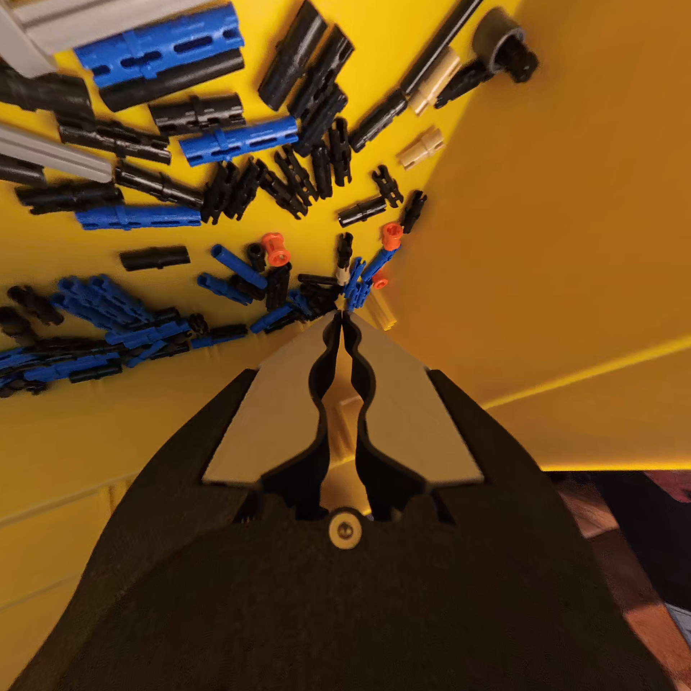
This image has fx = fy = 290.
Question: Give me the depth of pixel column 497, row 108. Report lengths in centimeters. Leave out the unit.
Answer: 7.1

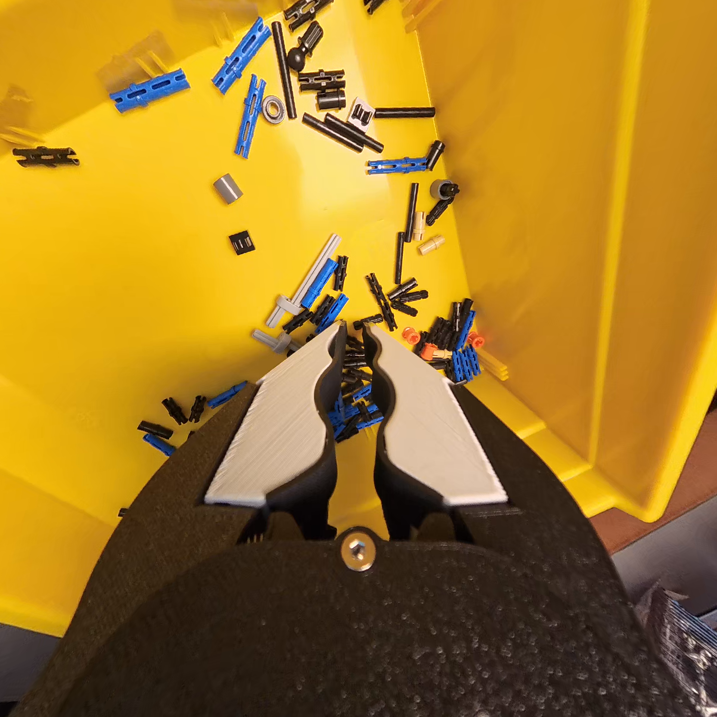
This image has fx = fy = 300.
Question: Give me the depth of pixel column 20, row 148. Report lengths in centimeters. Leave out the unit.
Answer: 9.6

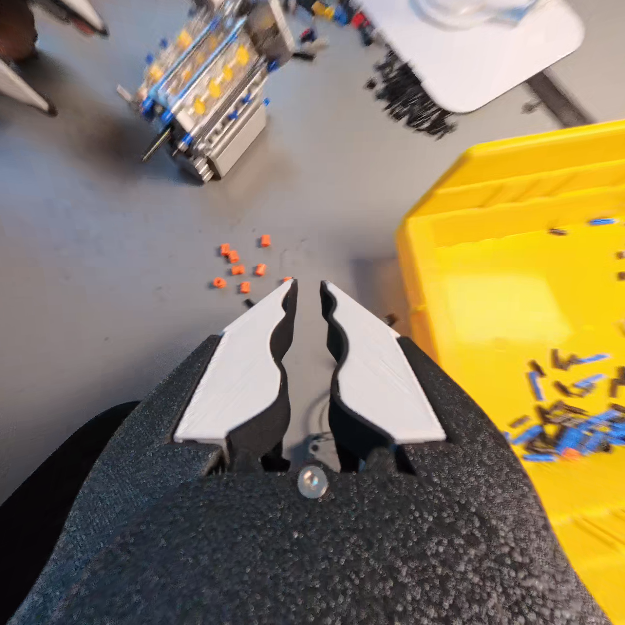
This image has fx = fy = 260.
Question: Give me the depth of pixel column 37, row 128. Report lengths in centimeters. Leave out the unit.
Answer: 24.5

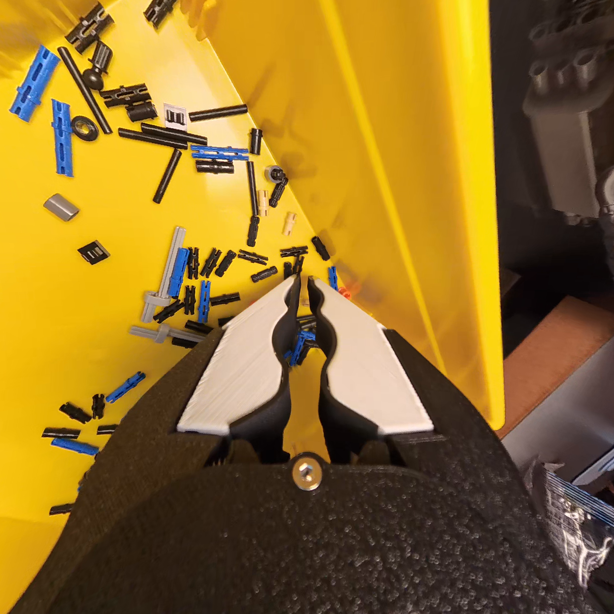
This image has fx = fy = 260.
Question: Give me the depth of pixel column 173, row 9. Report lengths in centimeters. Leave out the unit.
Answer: 9.1

